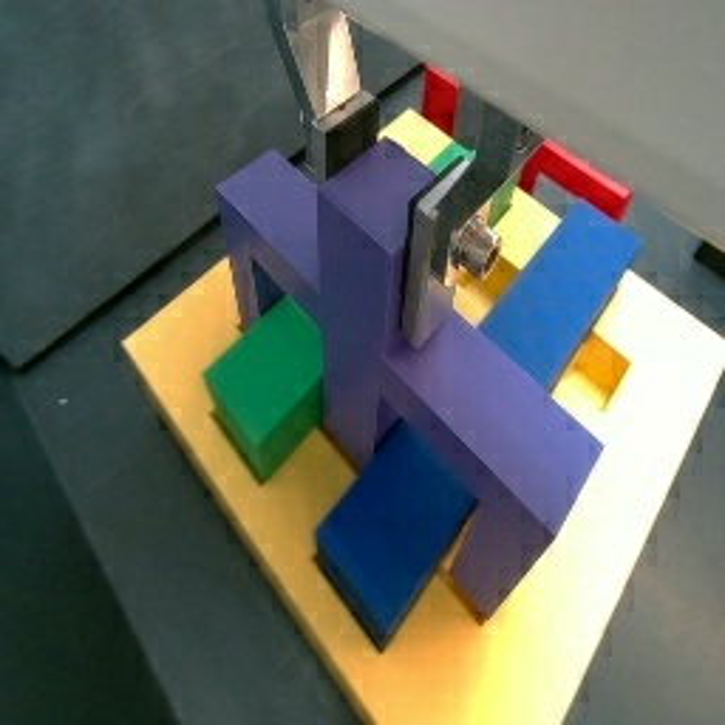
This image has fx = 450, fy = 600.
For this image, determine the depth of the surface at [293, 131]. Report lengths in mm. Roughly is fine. around 370 mm
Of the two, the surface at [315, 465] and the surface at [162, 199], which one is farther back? the surface at [162, 199]
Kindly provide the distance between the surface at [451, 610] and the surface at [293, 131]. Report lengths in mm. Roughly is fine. around 307 mm
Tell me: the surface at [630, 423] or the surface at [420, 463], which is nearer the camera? the surface at [420, 463]
